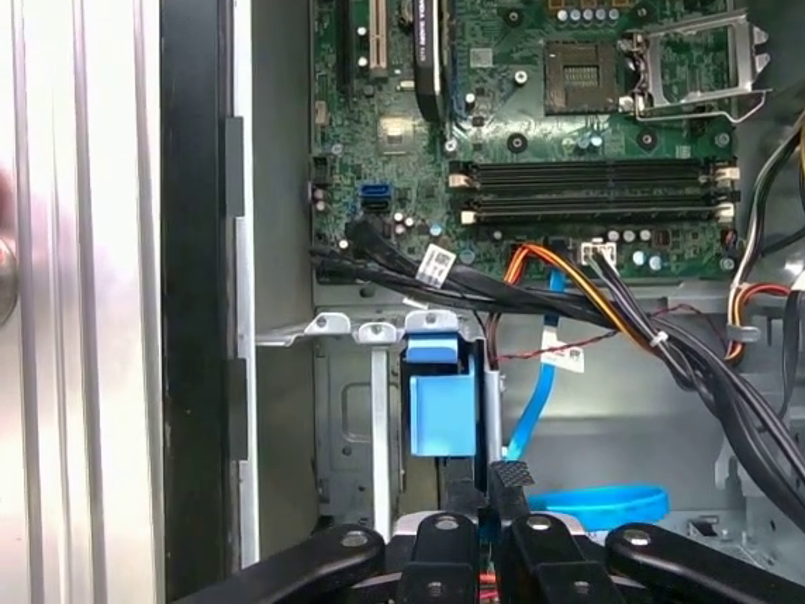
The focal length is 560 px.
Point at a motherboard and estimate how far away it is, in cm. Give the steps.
Pixel: (565, 96)
Edge pixels: (314, 104), (710, 104)
Size in the image = 710 − 314 = 396 px
True size ≈ 23.0 cm
Depth = focal length × true size ÷ size in the image = 560 × 23.0 ÷ 396 = 32.5 cm
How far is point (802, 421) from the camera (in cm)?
32.6
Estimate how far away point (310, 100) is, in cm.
33.6
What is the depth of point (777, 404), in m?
0.26
